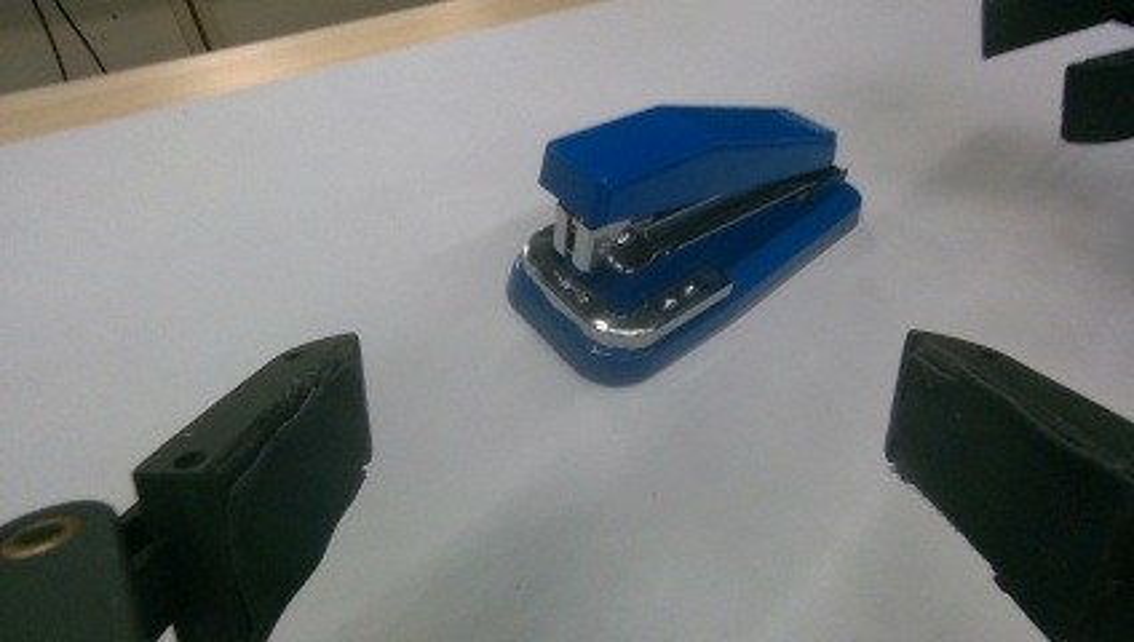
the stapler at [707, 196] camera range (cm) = 16.3
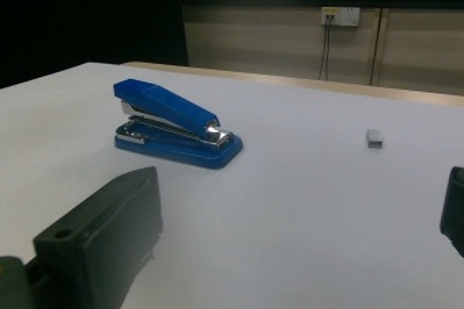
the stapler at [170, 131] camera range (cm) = 28.4
